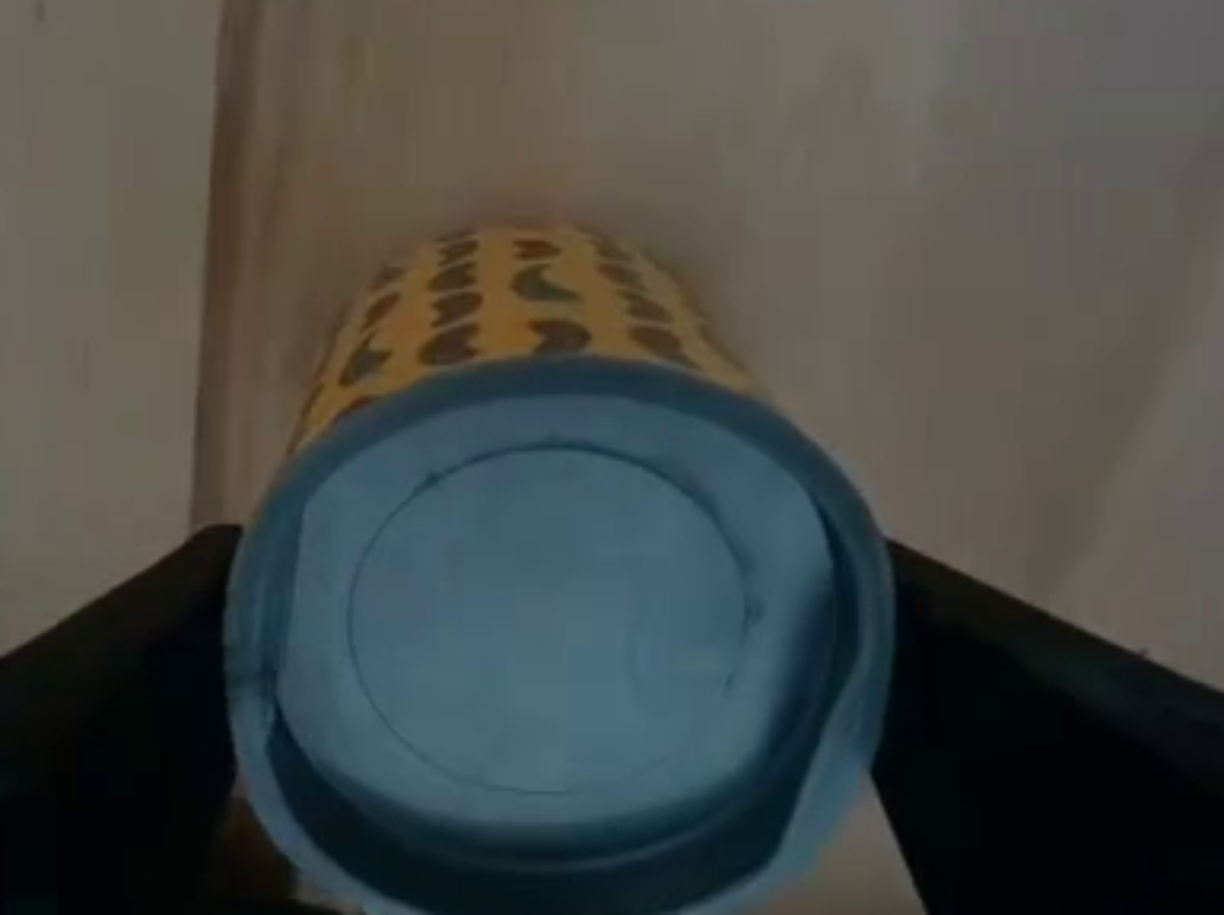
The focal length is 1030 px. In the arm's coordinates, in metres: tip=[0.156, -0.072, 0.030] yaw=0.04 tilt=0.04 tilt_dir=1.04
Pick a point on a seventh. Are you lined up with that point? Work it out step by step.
Seventh: pixel (542, 595)
Going straight down, the gripper lands at: (566, 593)
Offset right in the picture ≈ -0.004 m
Offset up in the picture ≈ 0.005 m
Picture right, in the arm's axes = (cos(yaw), sin(yaw)) = (cos(0.04), sin(0.04)) = (0.999, 0.040)
Picture up, in the arm's axes = (-sin(yaw), cos(yaw)) = (-0.040, 0.999)
Move = offset right · picture right + offset up · picture up = -0.004 · (0.999, 0.040) + 0.005 · (-0.040, 0.999) = (-0.004, 0.005) m
Goal = tip + move = (0.156, -0.072) + (-0.004, 0.005) = (0.152, -0.067) m
Distance to move = √((-0.004)² + 0.005²) = 0.006 m
Lined up (within 0.02 m)? 0.006 < 0.02, so yes
